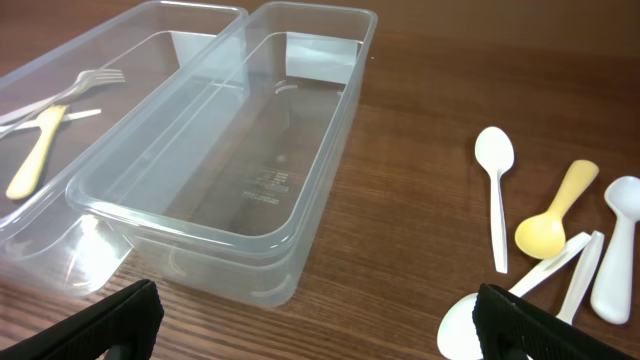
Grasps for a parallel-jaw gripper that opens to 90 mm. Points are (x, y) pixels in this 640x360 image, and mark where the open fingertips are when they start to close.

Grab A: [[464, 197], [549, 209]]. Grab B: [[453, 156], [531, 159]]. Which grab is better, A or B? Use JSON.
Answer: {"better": "B", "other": "slips"}

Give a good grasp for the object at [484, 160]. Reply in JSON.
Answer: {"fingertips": [[468, 166], [524, 167]]}

